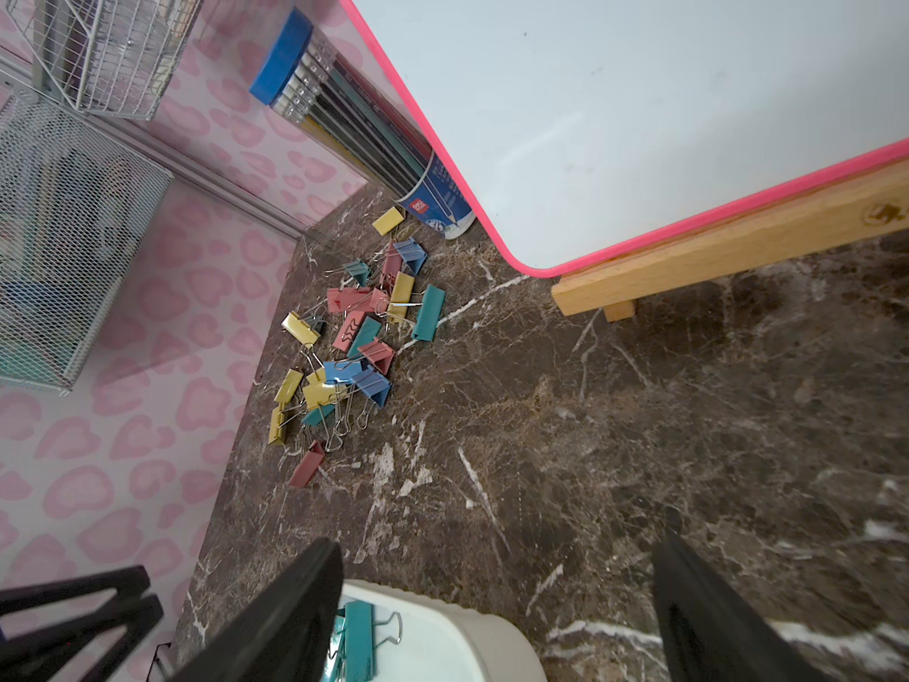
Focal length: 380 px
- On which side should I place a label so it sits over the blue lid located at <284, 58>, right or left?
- left
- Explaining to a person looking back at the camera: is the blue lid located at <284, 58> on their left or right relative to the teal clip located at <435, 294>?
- right
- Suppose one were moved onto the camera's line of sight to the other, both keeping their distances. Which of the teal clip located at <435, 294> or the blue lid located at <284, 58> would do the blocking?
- the blue lid
